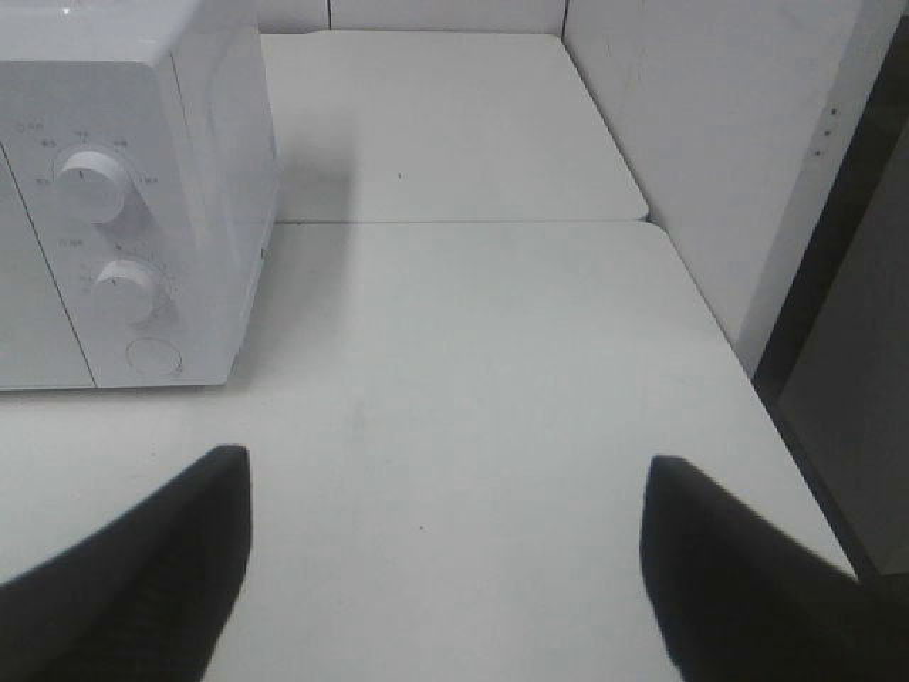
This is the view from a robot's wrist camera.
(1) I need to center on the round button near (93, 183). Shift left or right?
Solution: left
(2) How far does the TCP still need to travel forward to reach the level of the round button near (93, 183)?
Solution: 28.8 cm
